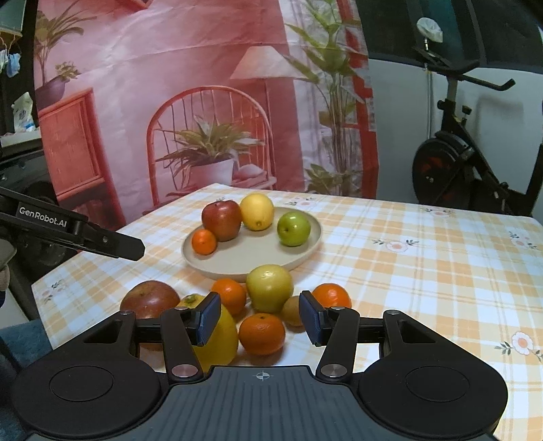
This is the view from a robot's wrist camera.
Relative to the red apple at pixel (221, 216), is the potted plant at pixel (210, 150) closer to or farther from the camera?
farther

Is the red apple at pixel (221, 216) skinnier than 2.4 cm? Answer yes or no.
no

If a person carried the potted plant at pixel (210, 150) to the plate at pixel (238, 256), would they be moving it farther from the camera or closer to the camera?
closer

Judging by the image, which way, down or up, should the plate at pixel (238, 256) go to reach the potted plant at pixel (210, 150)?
up

